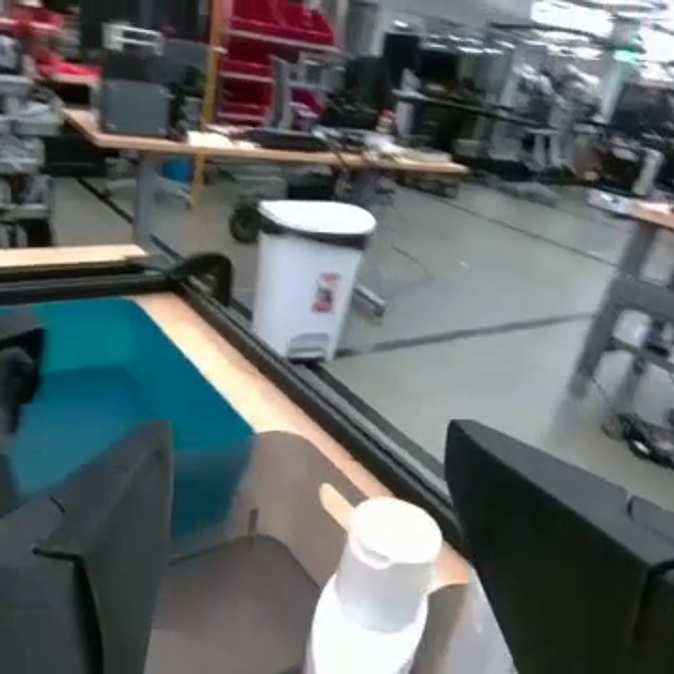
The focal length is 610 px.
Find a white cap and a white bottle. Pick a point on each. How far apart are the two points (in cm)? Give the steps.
White cap: at (394, 543), depth ≈ 17.9 cm
White bottle: at (373, 605), depth ≈ 18.1 cm
Difference across the image ≈ 2.0 cm
Depth difference = 18.1 - 17.9 = 0.2 cm
Distance = √(difference across the image² + depth difference²) = √(2.0² + 0.2²) = 2.0 cm
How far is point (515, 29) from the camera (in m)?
5.177
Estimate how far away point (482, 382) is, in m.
2.593
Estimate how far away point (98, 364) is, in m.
0.593
